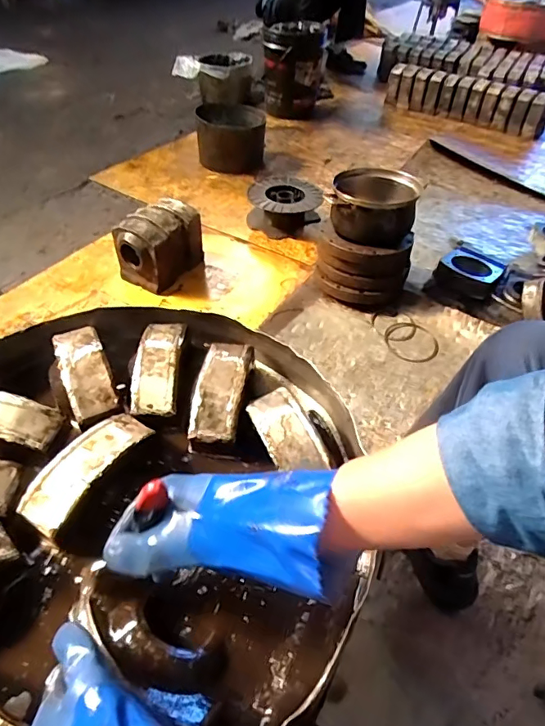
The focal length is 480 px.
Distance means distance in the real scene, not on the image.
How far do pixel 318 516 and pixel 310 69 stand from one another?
213.9cm

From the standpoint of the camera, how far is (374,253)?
1.156 meters

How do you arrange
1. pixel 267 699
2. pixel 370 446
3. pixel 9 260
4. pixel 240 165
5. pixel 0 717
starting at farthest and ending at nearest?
pixel 240 165
pixel 9 260
pixel 370 446
pixel 267 699
pixel 0 717

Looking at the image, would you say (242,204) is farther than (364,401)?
Yes

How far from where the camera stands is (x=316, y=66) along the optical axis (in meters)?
2.008

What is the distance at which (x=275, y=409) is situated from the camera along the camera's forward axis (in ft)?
1.944

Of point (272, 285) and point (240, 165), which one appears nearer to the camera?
point (272, 285)

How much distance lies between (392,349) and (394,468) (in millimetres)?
875

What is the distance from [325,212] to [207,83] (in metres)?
1.160

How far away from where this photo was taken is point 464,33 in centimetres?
221.3

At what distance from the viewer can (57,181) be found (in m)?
1.918

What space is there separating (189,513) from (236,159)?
5.395ft

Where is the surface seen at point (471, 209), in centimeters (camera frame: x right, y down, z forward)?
(66.2, -51.0, 159.5)

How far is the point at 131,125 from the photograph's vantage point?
2207 mm

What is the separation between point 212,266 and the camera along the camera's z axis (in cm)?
143.3

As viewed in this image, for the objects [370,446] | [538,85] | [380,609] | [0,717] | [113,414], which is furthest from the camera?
[538,85]

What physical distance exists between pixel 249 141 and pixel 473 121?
0.952m

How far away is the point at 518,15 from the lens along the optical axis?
2.223 m

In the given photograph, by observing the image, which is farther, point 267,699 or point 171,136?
point 171,136

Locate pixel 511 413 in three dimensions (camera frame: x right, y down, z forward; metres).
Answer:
(0.144, 0.030, 0.290)

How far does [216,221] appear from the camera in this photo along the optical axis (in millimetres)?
1583

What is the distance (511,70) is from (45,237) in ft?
6.733

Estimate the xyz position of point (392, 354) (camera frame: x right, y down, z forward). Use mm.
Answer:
(291, -21, 1167)
